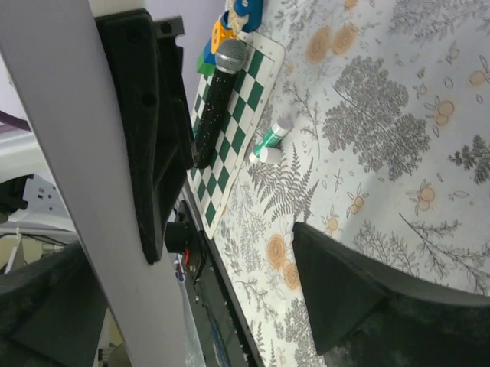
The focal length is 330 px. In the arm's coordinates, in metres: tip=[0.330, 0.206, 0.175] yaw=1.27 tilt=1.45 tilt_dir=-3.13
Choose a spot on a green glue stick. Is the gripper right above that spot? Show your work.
Green glue stick: at (282, 126)
Spot straight below the gripper: (453, 251)
Offset right in the image ≈ -0.146 m
Offset up in the image ≈ 0.169 m
Image right, in the arm's axes = (cos(yaw), sin(yaw)) = (cos(1.27), sin(1.27)) = (0.296, 0.955)
Image up, in the arm's axes = (-sin(yaw), cos(yaw)) = (-0.955, 0.296)
Move = offset right · image right + offset up · image up = -0.146 · (0.296, 0.955) + 0.169 · (-0.955, 0.296) = (-0.205, -0.089) m
Goal = tip + move = (0.330, 0.206) + (-0.205, -0.089) = (0.125, 0.117) m
Distance to move = √((-0.205)² + (-0.089)²) = 0.223 m
Lined up (within 0.02 m)? 0.223 ≥ 0.02, so no
